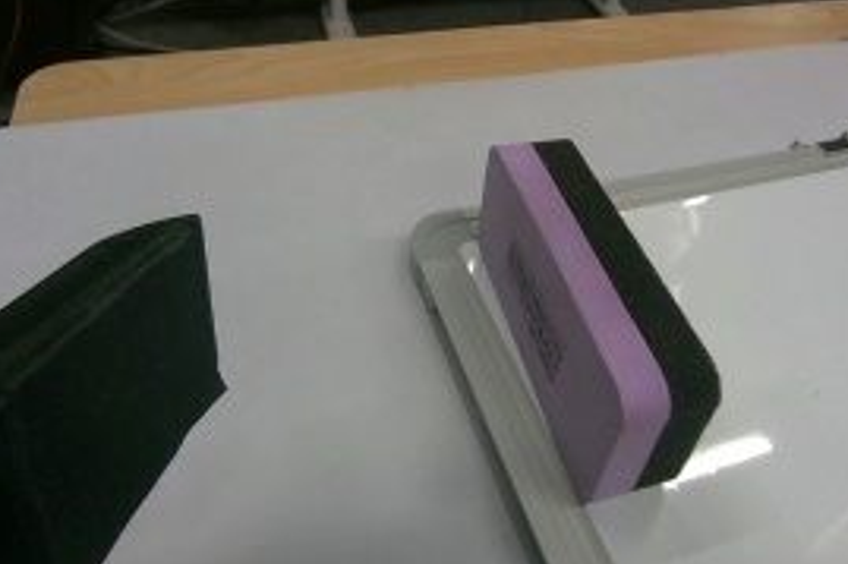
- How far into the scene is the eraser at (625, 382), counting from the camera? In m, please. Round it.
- The depth is 0.16 m.
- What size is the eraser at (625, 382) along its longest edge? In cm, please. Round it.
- I make the eraser at (625, 382) about 11 cm.
